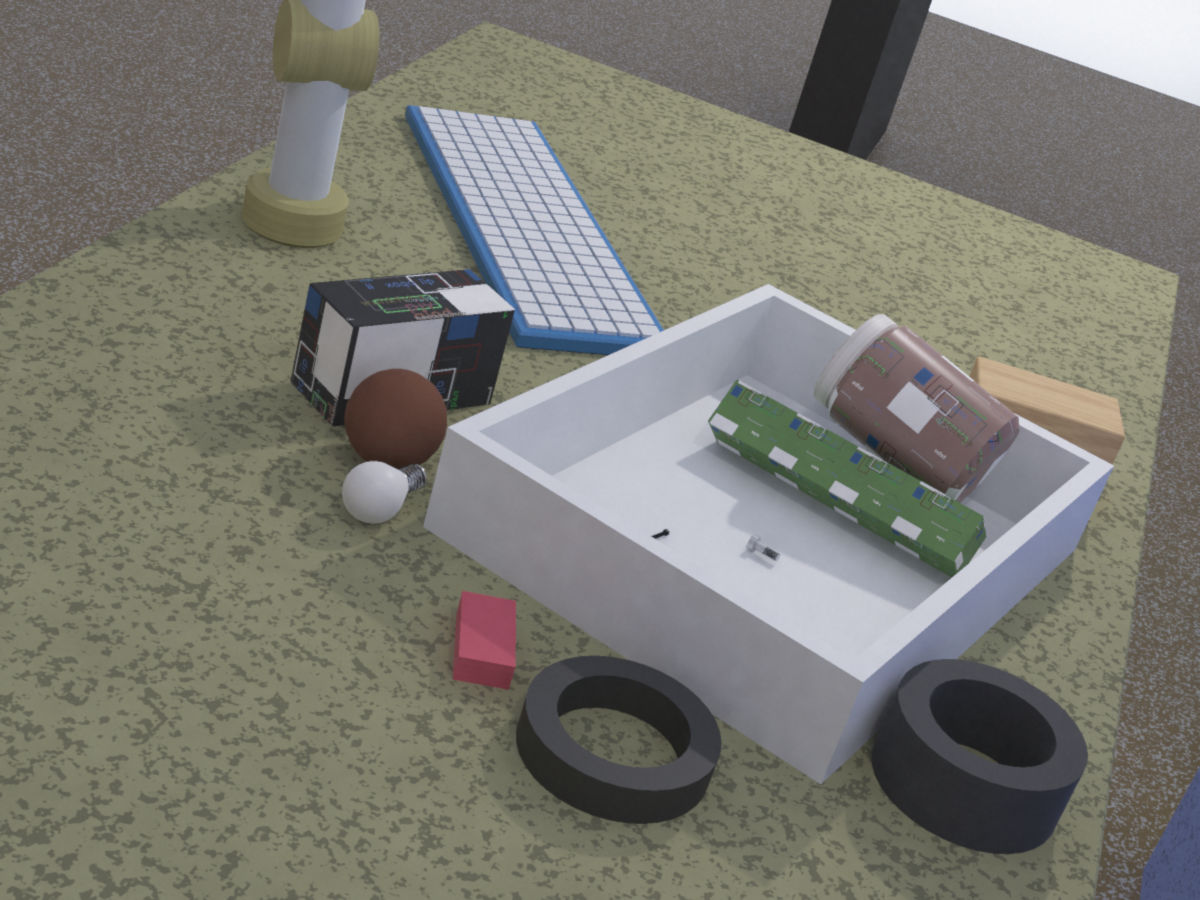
Between the block @ (485, 640) and the box @ (848, 479), the distance is 33.6 cm.
The real-world width of the block @ (485, 640) is close to 3.5 cm.
The roll of tape @ (969, 782) has a width of 11.0 cm.
In this image, the depth of the box @ (848, 479) is roughly 126.5 cm.
